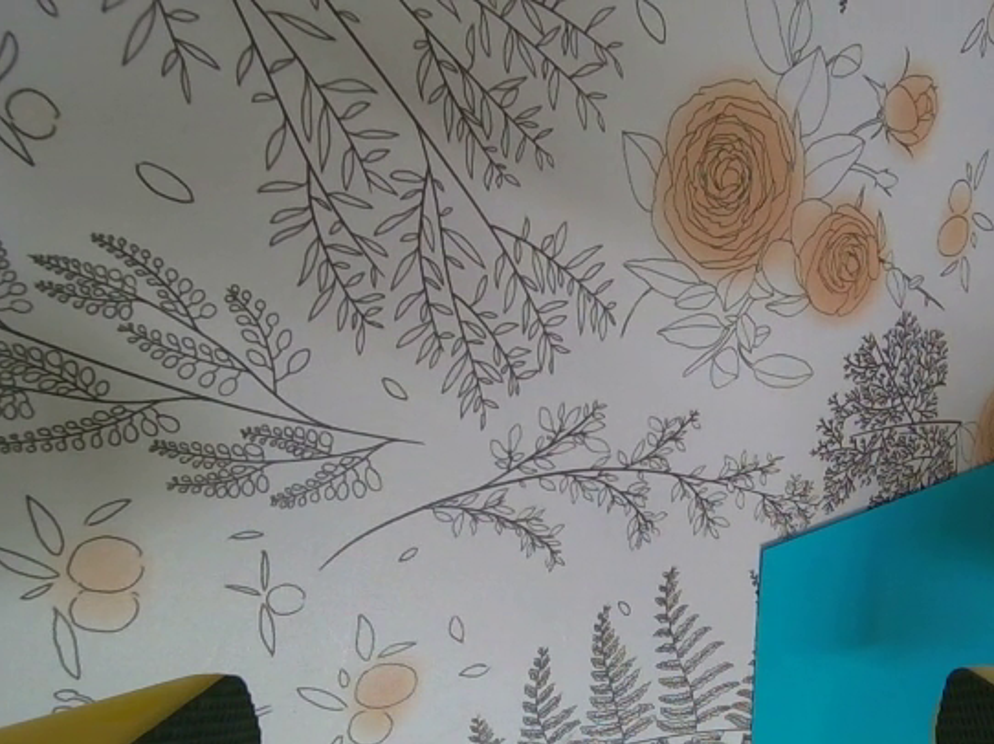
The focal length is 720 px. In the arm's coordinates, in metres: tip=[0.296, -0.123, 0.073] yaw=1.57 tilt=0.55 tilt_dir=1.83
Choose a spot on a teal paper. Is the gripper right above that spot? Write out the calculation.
Teal paper: at (969, 572)
Spot straight below the gripper: (437, 533)
Gap right in the image: about 0.189 m
Gap up in the image: about -0.063 m
Image right, in the arm's axes = (cos(yaw), sin(yaw)) = (cos(1.57), sin(1.57)) = (0.001, 1.000)
Image up, in the arm's axes = (-sin(yaw), cos(yaw)) = (-1.000, 0.001)
Move = gap right * image right + gap up * image up = 0.189 * (0.001, 1.000) + (-0.063) * (-1.000, 0.001) = (0.063, 0.189) m
Goal = tip + move = (0.296, -0.123) + (0.063, 0.189) = (0.359, 0.066) m
Length of the move = sqrt(0.063^2 + 0.189^2) = 0.199 m
Lined up (within 0.02 m)? 0.199 >= 0.02, so no
